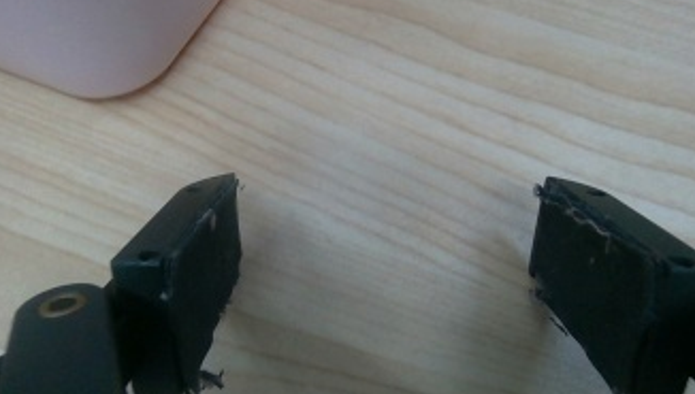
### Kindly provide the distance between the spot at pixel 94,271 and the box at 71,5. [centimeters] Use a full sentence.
The spot at pixel 94,271 and the box at 71,5 sit about 5.8 cm from each other.

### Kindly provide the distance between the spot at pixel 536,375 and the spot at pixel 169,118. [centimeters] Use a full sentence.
The spot at pixel 536,375 and the spot at pixel 169,118 sit about 10.7 cm from each other.

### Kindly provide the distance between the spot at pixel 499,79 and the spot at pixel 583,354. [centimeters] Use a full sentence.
The spot at pixel 499,79 and the spot at pixel 583,354 sit about 7.4 cm from each other.

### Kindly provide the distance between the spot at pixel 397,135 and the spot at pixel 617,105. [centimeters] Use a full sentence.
The spot at pixel 397,135 and the spot at pixel 617,105 sit about 6.1 cm from each other.

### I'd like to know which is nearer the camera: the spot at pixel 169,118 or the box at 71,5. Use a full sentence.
Between the spot at pixel 169,118 and the box at 71,5, the one closer to the camera is the box at 71,5.

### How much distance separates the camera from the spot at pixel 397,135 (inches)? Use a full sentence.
Looking through the camera, the spot at pixel 397,135 is about 4.8 in away.

